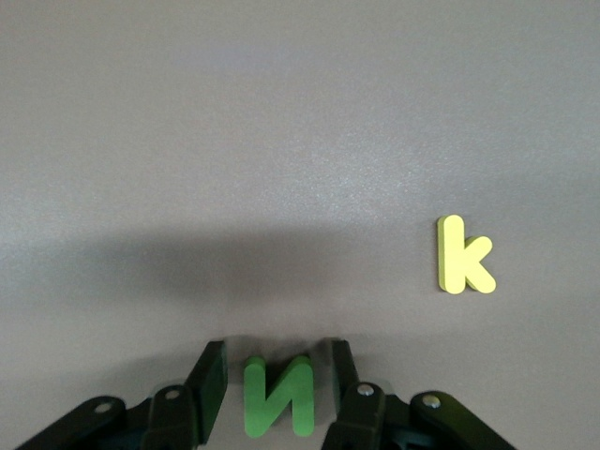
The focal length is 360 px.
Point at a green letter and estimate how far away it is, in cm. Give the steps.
Position in the image: (292, 388)
Edge pixels: (244, 397), (313, 396)
Size in pixels = sqrt((313 - 244)^2 + (397 - 396)^2) = 69 px
Actual size ≈ 2.8 cm
Depth = focal length * actual size / size in pixels = 360 * 2.8 / 69 = 14.6 cm
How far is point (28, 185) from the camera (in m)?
0.15
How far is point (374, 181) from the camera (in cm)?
15.8
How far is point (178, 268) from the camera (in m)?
0.16
